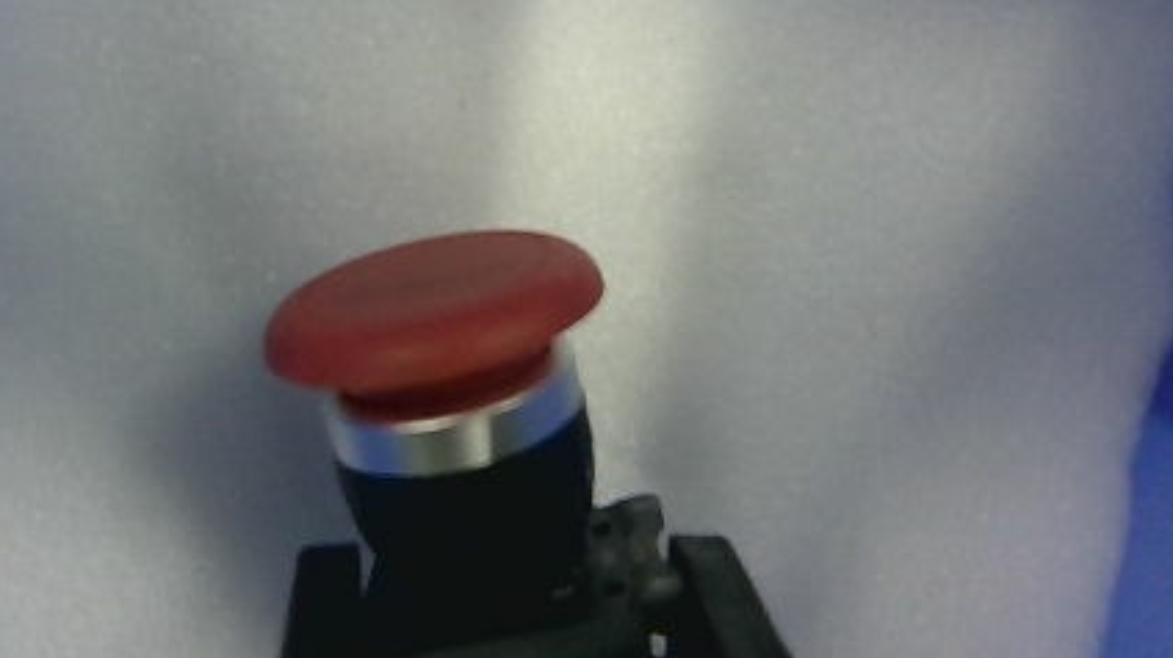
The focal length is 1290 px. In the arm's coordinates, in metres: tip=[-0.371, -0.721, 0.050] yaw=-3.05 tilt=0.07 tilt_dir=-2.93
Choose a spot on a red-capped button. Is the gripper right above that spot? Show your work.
Red-capped button: at (427, 322)
Spot straight below the gripper: (512, 617)
Gap right in the image: about -0.011 m
Gap up in the image: about 0.042 m
Image right, in the arm's axes = (cos(yaw), sin(yaw)) = (cos(-3.05), sin(-3.05)) = (-0.996, -0.091)
Image up, in the arm's axes = (-sin(yaw), cos(yaw)) = (0.091, -0.996)
Move = gap right * image right + gap up * image up = -0.011 * (-0.996, -0.091) + 0.042 * (0.091, -0.996) = (0.015, -0.041) m
New position = tip + move = (-0.371, -0.721) + (0.015, -0.041) = (-0.356, -0.762) m
Length of the move = sqrt(0.015^2 + (-0.041)^2) = 0.044 m
Lined up (within 0.02 m)? 0.044 >= 0.02, so no
